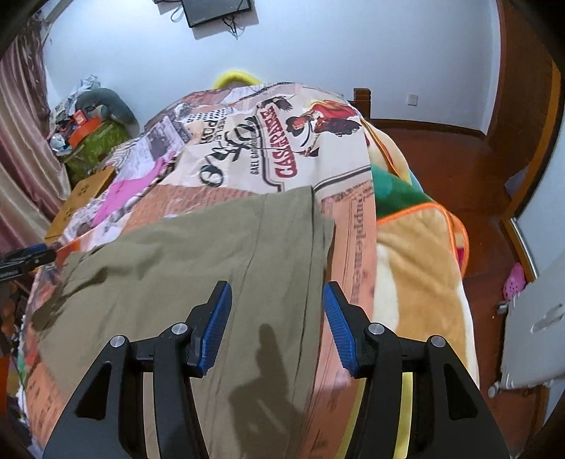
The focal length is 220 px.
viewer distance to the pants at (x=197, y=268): 0.218m
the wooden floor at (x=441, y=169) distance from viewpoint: 1.043m
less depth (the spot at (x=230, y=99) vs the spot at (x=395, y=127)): The spot at (x=230, y=99)
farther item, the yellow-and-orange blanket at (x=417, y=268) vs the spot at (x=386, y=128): The spot at (x=386, y=128)
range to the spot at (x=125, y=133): 1.341m
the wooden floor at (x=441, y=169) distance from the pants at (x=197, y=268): 1.464m
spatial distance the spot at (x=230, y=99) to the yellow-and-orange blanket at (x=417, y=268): 0.669m
